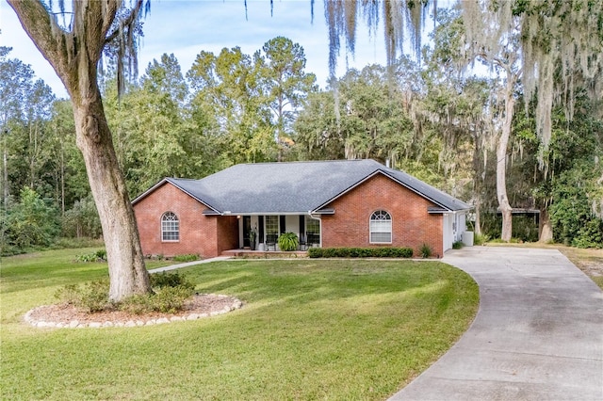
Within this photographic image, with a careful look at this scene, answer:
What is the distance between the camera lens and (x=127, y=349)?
21.9ft

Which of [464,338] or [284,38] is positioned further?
[284,38]

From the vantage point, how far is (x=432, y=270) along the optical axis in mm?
14492

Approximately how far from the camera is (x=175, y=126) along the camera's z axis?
28.7 metres

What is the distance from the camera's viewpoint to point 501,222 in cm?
2917

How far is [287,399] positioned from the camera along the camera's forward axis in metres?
4.77

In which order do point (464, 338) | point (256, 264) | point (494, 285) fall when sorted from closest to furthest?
point (464, 338) < point (494, 285) < point (256, 264)

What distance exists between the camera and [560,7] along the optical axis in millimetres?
9266

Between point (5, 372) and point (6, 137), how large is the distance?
1167 inches

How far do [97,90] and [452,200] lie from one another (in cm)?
1769

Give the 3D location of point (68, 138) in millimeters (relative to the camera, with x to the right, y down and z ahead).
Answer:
(-15136, -4006, 31734)

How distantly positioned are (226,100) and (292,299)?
2688 cm

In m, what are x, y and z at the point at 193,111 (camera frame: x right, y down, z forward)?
(-6.74, -5.56, 30.53)

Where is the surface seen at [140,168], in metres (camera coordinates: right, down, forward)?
(-9.94, -2.01, 30.27)

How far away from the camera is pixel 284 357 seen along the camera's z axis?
20.1 feet

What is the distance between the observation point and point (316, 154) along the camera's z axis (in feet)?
108

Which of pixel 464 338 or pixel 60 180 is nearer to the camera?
pixel 464 338

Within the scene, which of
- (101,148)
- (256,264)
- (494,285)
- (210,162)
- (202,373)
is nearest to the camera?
(202,373)

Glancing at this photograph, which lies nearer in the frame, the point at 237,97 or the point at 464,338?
the point at 464,338

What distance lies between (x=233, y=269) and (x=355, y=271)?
3.87 m

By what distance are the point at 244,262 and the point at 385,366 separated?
40.0ft

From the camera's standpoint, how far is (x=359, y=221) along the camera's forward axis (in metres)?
19.0

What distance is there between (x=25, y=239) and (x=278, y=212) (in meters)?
13.5
